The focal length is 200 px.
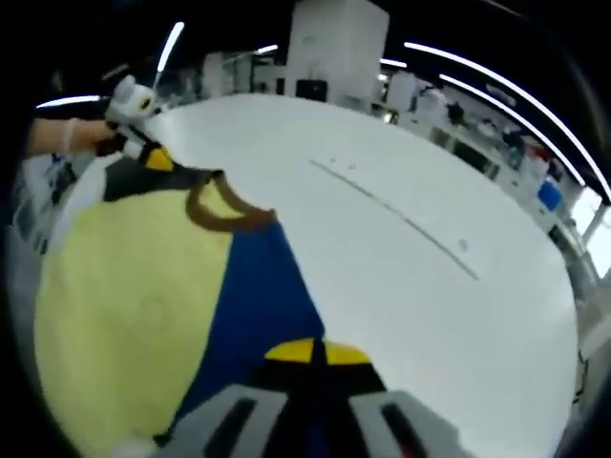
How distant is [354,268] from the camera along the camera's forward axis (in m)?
0.17

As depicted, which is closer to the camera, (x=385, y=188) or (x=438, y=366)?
(x=438, y=366)

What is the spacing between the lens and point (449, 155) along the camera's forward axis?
1.836 ft

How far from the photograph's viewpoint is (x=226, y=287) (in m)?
0.14

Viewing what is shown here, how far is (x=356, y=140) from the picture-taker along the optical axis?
432 mm

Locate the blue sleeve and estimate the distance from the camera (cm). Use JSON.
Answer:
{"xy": [263, 296], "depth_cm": 13.5}

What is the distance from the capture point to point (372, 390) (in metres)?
0.06

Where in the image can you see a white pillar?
[335, 48]

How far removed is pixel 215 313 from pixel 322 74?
2754 mm

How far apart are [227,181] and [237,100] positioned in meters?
1.09

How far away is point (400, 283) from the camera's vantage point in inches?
6.46

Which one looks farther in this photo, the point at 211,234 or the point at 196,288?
the point at 211,234

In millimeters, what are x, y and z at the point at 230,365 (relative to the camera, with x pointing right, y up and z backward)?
(-49, -70, -95)

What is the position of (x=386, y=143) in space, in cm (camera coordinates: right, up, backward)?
(19.2, 27.4, -46.1)

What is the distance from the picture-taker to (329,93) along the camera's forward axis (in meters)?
1.98

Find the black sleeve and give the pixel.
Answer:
(143, 181)

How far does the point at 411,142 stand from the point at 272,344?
0.68 metres

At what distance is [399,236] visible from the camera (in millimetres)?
208

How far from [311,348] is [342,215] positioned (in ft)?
0.51

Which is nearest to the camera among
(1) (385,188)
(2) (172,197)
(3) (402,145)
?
(2) (172,197)
